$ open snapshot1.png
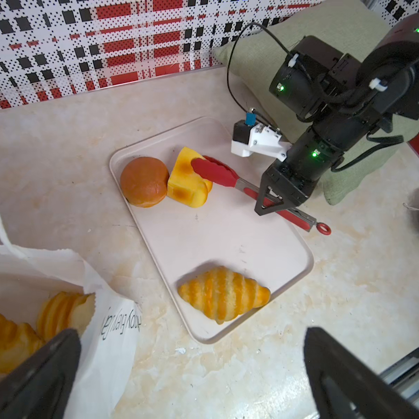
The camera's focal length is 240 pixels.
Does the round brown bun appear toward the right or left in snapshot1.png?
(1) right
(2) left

2

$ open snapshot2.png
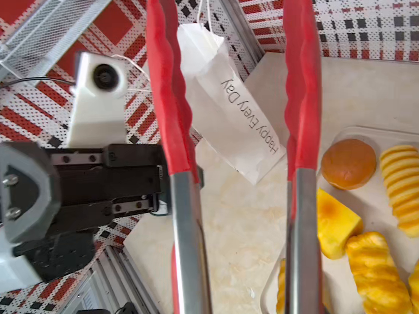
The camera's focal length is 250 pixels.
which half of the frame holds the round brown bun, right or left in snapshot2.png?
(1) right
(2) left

1

